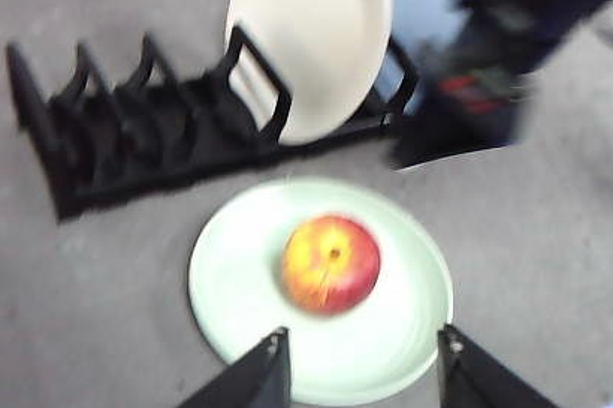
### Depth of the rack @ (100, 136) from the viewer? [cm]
55.7 centimeters

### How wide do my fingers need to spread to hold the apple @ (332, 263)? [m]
0.071 meters

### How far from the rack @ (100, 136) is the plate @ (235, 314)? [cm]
19.2 centimeters

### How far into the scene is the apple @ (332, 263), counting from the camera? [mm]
474 millimeters

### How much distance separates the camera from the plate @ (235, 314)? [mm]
498 millimeters

